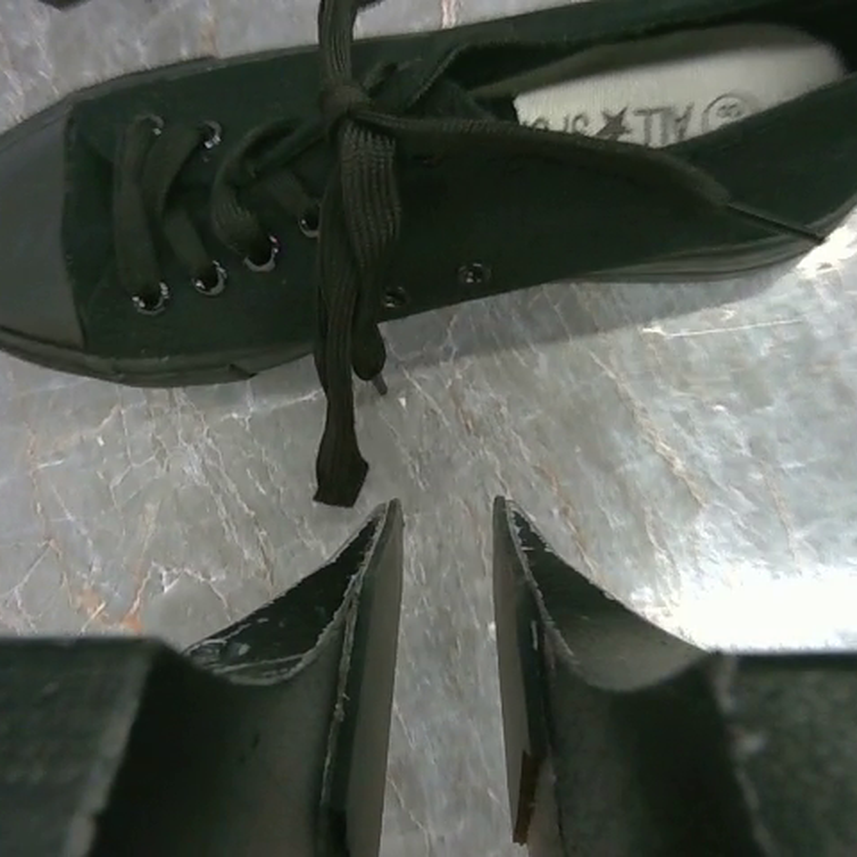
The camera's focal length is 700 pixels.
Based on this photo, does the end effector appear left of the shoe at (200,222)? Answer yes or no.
no
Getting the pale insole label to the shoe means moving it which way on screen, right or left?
left
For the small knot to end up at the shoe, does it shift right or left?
left
